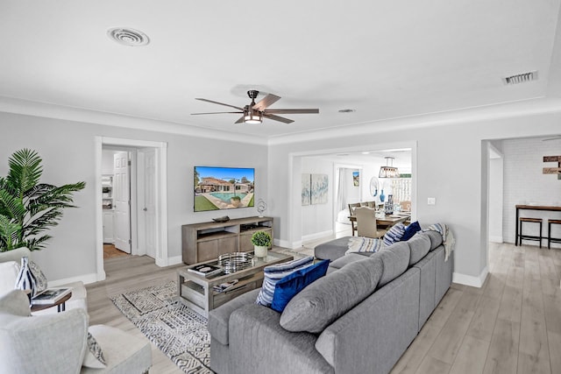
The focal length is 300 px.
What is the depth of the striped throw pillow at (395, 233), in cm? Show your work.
Endpoints: (402, 222), (387, 245)
Actual span ≈ 36.1 cm
Apparent span = √((402 − 387)² + (245 − 222)²) = 27 px
Depth = focal length × actual span ÷ apparent span = 300 × 36.1 ÷ 27 = 401.1 cm
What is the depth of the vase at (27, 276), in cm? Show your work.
Endpoints: (24, 256), (30, 301)
Actual span ≈ 34.5 cm
Apparent span = √((30 − 24)² + (301 − 256)²) = 45 px
Depth = focal length × actual span ÷ apparent span = 300 × 34.5 ÷ 45 = 230.0 cm
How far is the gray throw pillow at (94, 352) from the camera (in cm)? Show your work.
Endpoints: (89, 332), (84, 367)
Actual span ≈ 19.3 cm
Apparent span = √((89 − 84)² + (367 − 332)²) = 35 px
Depth = focal length × actual span ÷ apparent span = 300 × 19.3 ÷ 35 = 165.4 cm
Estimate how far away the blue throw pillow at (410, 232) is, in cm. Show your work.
Endpoints: (400, 239), (419, 223)
Actual span ≈ 33.2 cm
Apparent span = √((419 − 400)² + (239 − 223)²) = 25 px
Depth = focal length × actual span ÷ apparent span = 300 × 33.2 ÷ 25 = 398.4 cm
